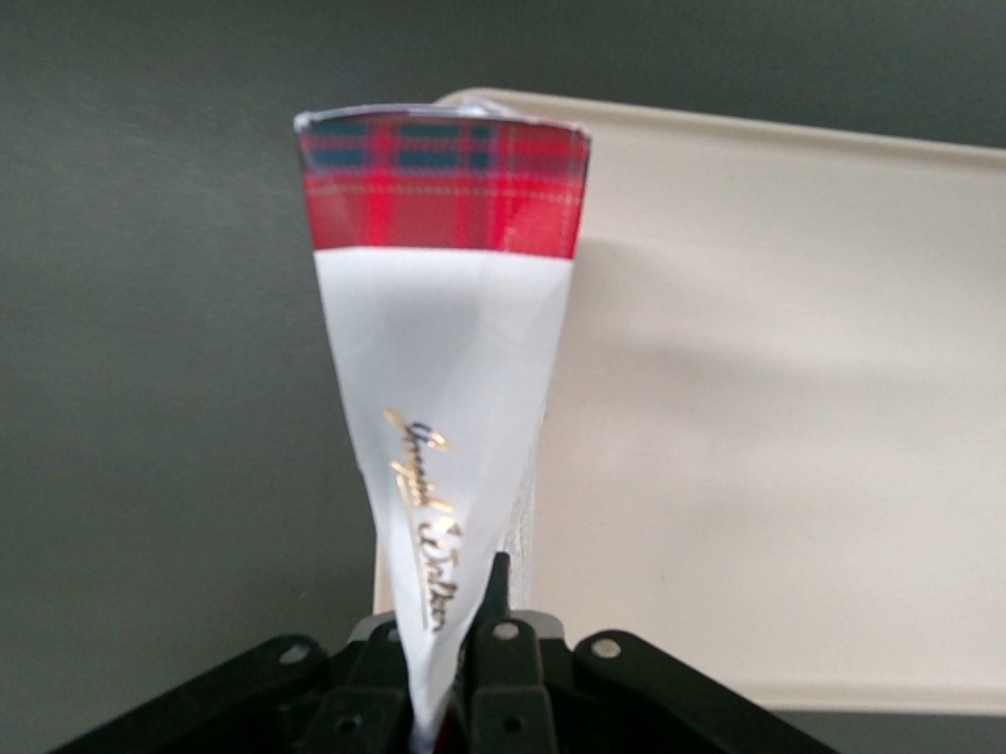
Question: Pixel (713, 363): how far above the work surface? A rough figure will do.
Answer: It's 0 centimetres up.

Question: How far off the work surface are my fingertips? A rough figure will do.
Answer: The tips are 12 centimetres up.

